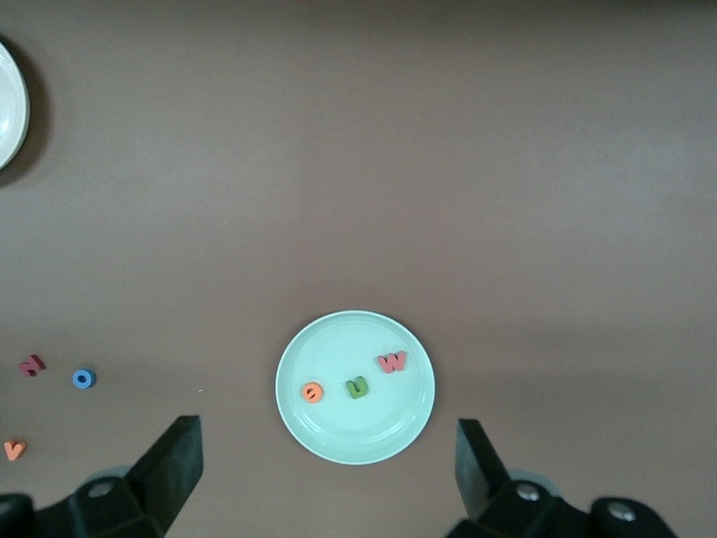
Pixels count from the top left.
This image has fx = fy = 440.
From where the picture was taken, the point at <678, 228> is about 21.0 in away.
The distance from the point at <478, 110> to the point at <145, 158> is 16.5 in.
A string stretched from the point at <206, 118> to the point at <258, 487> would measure 19.0 in.
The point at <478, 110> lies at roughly 20.7 in from the camera.
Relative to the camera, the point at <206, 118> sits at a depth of 21.0 in.
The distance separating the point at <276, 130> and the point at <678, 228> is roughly 20.2 in.
